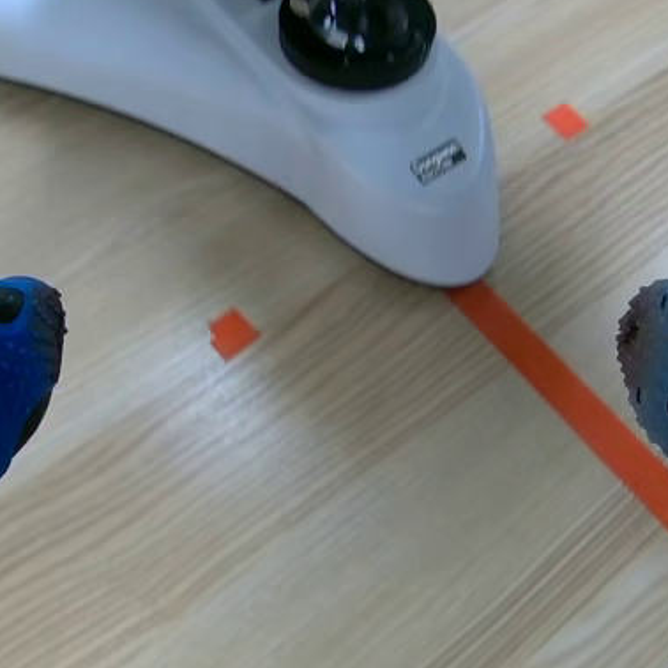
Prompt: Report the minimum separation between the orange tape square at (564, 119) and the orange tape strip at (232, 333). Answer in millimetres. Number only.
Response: 198

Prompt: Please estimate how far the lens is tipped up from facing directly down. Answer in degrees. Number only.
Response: 26

